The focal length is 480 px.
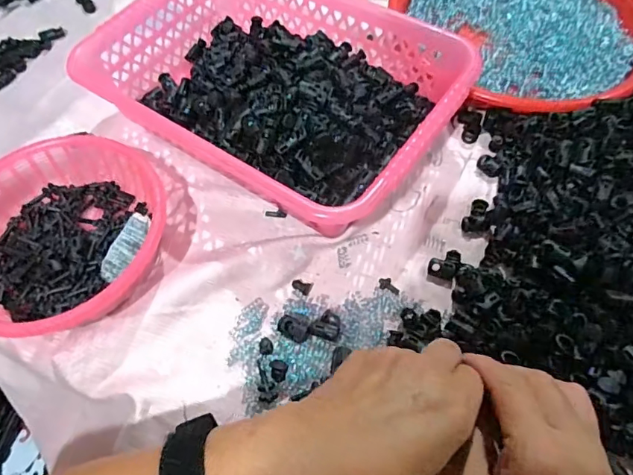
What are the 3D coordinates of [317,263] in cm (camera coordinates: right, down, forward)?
(0.0, 2.1, 38.5)

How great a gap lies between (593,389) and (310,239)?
0.706ft

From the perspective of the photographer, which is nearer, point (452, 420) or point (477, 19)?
point (452, 420)

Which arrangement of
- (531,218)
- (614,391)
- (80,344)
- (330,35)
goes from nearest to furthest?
(614,391)
(80,344)
(531,218)
(330,35)

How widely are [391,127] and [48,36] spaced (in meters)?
0.41

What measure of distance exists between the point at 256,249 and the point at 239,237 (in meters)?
0.04

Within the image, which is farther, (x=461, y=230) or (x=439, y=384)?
(x=461, y=230)

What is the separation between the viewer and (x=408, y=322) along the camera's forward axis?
35.2 centimetres

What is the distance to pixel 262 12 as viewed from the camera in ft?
1.63

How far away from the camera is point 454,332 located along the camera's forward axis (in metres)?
0.34

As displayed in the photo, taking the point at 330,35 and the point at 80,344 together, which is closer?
the point at 80,344

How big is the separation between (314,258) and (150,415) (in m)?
0.17

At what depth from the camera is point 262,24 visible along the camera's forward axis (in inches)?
19.70

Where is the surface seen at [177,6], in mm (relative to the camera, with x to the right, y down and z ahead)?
(-140, -232, 472)

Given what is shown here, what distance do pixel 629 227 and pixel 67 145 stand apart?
441 millimetres

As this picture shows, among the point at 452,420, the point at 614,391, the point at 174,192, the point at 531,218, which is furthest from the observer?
the point at 174,192

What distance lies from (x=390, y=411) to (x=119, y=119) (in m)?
0.39

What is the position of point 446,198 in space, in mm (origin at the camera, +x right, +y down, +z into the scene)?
(109, -33, 414)

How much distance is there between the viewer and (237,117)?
0.39 m

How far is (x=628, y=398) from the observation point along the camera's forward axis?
1.007 feet

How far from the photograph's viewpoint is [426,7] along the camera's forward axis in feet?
1.69

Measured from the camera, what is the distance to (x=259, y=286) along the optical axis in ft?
1.22

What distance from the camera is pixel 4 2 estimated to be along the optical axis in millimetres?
577
